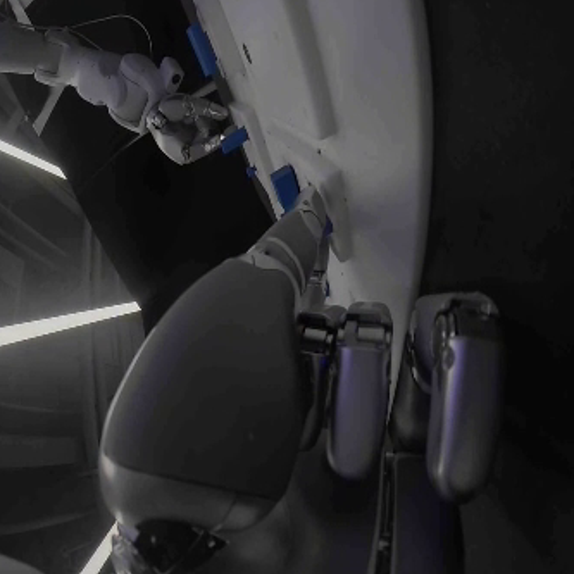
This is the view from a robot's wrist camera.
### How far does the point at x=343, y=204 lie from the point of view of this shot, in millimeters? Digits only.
122

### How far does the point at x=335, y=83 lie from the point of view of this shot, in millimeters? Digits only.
78

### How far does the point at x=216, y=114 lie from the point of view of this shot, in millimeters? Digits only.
328

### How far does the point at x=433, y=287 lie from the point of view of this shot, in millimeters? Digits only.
85

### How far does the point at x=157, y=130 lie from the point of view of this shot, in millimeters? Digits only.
311

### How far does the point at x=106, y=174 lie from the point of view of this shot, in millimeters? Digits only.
987

